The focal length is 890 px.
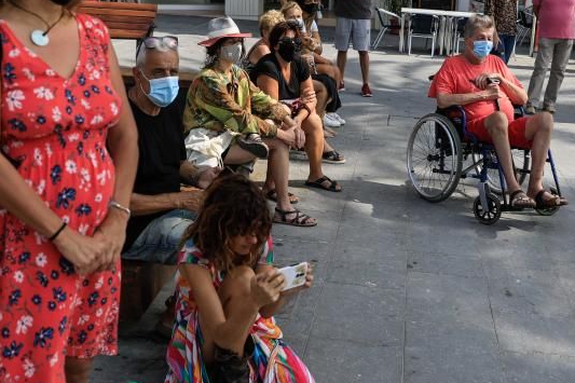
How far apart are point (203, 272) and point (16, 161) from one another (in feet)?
3.88

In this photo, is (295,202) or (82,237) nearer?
(82,237)

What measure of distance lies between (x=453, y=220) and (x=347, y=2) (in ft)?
16.5

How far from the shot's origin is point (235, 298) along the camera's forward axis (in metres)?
3.17

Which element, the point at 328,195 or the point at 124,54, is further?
the point at 124,54

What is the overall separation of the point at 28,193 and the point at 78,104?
0.24 m

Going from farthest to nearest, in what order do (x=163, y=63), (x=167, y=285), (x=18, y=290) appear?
(x=167, y=285) → (x=163, y=63) → (x=18, y=290)

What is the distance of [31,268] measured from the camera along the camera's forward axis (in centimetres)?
208

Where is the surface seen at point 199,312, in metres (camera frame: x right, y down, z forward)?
(-0.32, 0.43, 3.21)

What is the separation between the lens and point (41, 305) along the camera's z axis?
2096 millimetres

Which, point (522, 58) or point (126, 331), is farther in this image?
point (522, 58)

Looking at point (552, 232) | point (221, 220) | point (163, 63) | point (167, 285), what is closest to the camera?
point (221, 220)

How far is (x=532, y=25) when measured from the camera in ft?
49.7

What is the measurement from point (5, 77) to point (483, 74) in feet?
14.1

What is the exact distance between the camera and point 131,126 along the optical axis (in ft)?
7.74

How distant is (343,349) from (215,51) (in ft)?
6.97

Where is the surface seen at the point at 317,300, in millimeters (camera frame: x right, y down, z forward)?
(149, 537, 4379)

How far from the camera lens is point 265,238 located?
3184 mm

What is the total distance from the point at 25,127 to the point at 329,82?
5354 mm

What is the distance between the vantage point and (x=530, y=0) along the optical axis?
12.8 m

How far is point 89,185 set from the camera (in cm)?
216

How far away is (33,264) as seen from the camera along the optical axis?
208cm

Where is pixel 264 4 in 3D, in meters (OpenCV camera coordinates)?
(-0.51, -4.21, 20.30)
